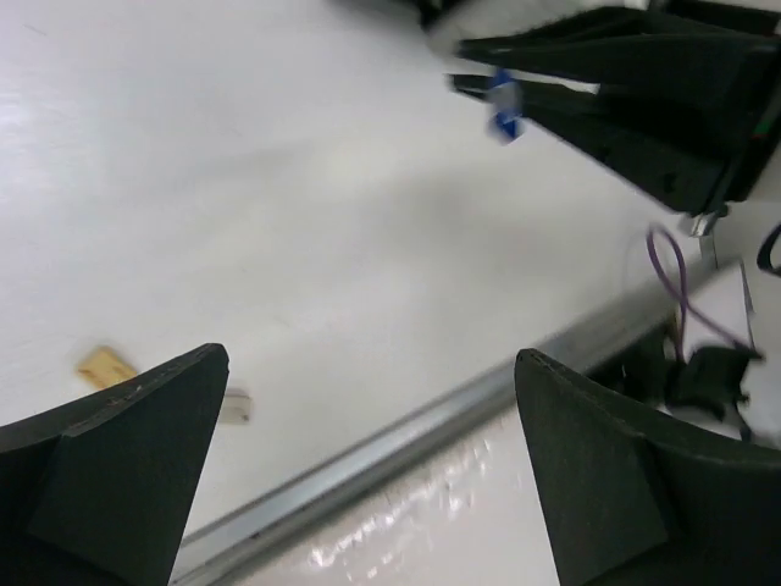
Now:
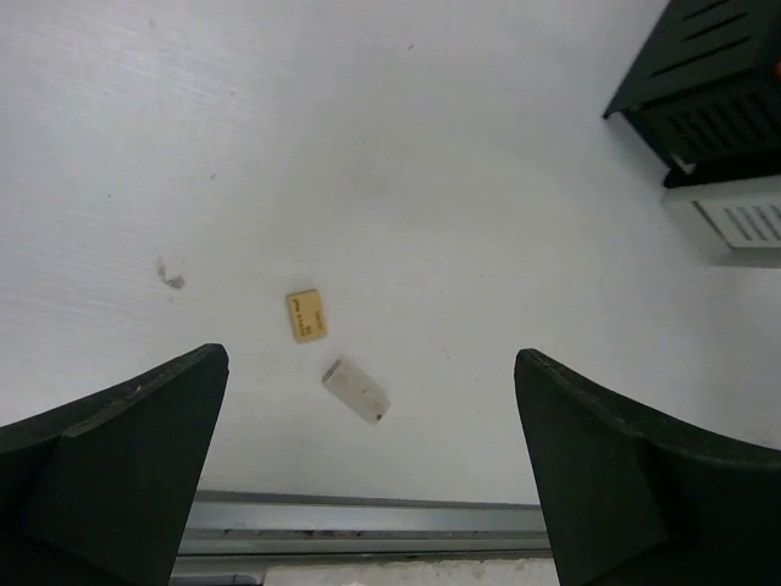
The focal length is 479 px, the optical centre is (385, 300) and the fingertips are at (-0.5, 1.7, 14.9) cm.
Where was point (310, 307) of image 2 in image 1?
[106, 367]
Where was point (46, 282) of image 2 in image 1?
out of view
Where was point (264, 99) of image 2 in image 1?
out of view
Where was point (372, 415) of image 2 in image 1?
[239, 418]
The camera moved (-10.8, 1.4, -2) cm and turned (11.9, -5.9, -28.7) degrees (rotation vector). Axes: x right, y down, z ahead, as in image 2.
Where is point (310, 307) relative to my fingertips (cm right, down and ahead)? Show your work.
In image 1: (106, 367)
Lens distortion: small
Without the rotation = (106, 367) rotated by (-11.9, 5.9, 28.7) degrees = (140, 333)
Disparity in x = 140 - 310 = -170 px
Pixels from centre = 140 - 385 = -245 px
Depth = (focal length * move right - pixels from centre * move ahead) / disparity = (479 * (-10.8) - (-245) * (-2)) / (-170) = (-5173.2 - 490) / (-170) = -5663.2 / (-170) = 33.3 cm
Right of the camera = (x - centre x) * depth / focal length = (310 - 385) * 33.3 / 479 = -5.2 cm
Down from the camera = (y - centre y) * depth / focal length = (307 - 300) * 33.3 / 479 = 0.5 cm
Offset = (right, down, depth) - fingertips = (-5.2, 0.5, 33.3) - (-0.5, 1.7, 14.9) = (-4.7, -1.2, 18.4) cm
If I closed now, would that point be between the fingertips? no
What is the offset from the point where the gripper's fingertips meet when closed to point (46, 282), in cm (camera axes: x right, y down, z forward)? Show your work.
In image 1: out of view, so can't triangulate
Depth ≈ 28.0 cm
Right of the camera ≈ -20.1 cm
Down from the camera ≈ -1.1 cm
Offset = (right, down, depth) - fingertips = (-20.1, -1.1, 28.0) - (-0.5, 1.7, 14.9) = (-19.6, -2.8, 13.1) cm
If I closed now, would that point be between the fingertips? no
